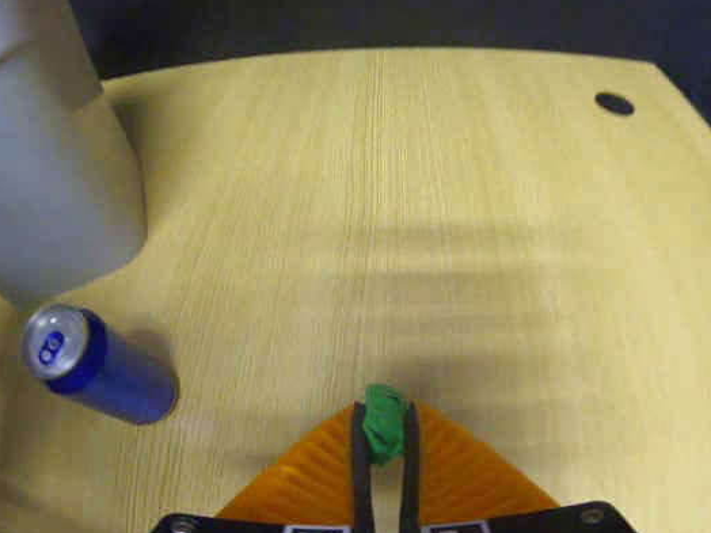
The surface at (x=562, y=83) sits 0.395 meters from the camera.
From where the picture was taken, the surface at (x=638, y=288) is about 0.257 meters away.
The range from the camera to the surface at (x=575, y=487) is 0.193 meters.
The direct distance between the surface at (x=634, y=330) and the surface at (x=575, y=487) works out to 0.121 meters.
